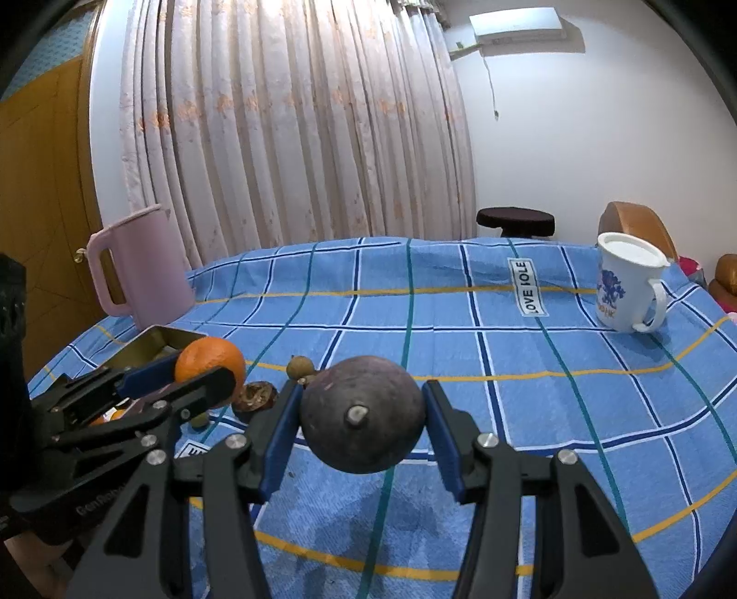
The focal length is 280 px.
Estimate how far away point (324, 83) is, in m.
1.078
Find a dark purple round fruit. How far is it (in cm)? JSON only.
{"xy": [364, 415], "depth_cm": 8.7}
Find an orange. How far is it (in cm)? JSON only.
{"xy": [210, 357], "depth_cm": 14.5}
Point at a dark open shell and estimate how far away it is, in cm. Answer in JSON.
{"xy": [254, 399], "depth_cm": 21.4}
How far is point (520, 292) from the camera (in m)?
0.320
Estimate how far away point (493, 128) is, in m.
1.844
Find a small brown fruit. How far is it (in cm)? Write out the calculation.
Position in the image: (300, 367)
Edge pixels: (286, 371), (313, 362)
Size in pixels = √((313 − 286)² + (371 − 362)²) = 28 px
True size ≈ 2.6 cm
Distance = focal length × true size / size in pixels = 280 × 2.6 / 28 = 26.0 cm
